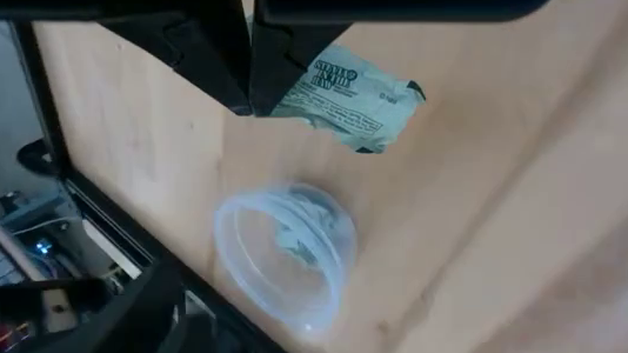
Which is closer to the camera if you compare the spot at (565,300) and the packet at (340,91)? The packet at (340,91).
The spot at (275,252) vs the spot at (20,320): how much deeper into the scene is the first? 0.128 m.
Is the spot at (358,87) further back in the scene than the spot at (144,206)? No.
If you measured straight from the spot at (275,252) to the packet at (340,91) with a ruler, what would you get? 0.214 m.
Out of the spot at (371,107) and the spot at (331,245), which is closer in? The spot at (371,107).
